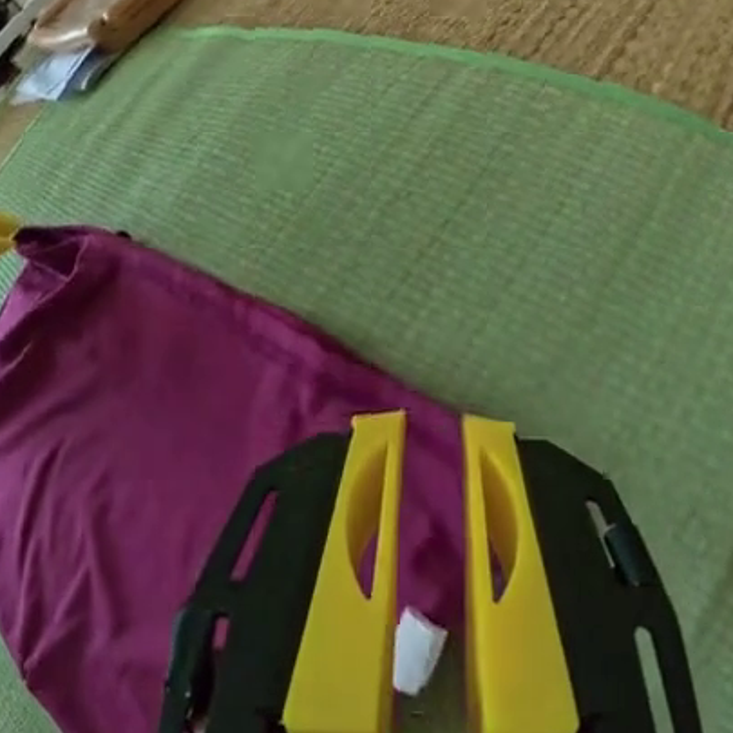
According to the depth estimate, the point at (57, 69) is 85cm from the camera.
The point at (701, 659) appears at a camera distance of 22cm.
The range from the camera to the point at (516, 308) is 35cm.
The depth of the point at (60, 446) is 47cm.
